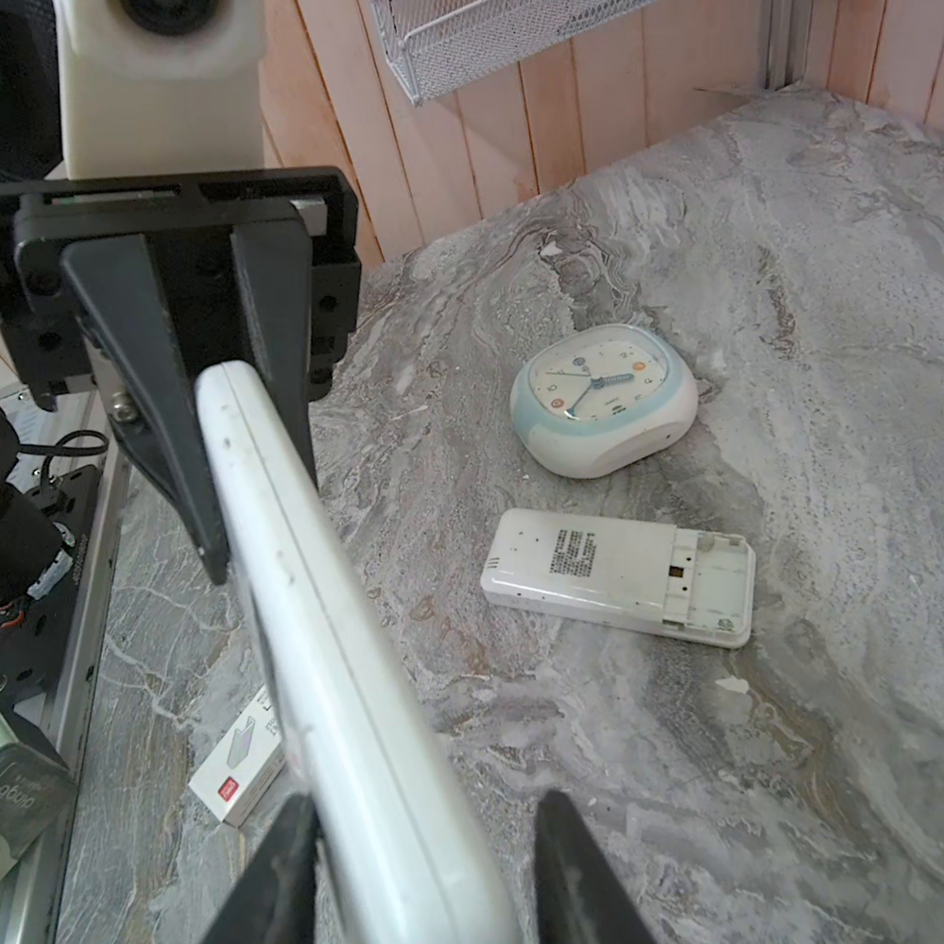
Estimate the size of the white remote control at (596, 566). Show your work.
True span ≈ 12.7 cm
Edges: (492, 547), (752, 595)
Apparent span = √((752 - 492)² + (595 - 547)²) = 264 px
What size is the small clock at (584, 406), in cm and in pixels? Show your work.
True span ≈ 10.1 cm
Edges: (519, 437), (682, 362)
Apparent span = √((682 - 519)² + (437 - 362)²) = 179 px
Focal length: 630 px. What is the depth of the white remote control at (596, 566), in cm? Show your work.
Distance from the camera = focal length · true span / apparent span = 630 · 12.7 / 264 = 30.3 cm
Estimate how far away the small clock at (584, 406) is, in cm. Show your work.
Distance from the camera = focal length · true span / apparent span = 630 · 10.1 / 179 = 35.5 cm
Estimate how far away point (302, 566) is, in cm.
10.1
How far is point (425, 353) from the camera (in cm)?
51.3
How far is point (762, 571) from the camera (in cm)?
31.0
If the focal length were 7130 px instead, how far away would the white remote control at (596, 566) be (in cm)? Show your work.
Distance from the camera = focal length · true span / apparent span = 7130 · 12.7 / 264 = 343.0 cm
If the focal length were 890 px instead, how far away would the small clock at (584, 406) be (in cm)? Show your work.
Distance from the camera = focal length · true span / apparent span = 890 · 10.1 / 179 = 50.2 cm
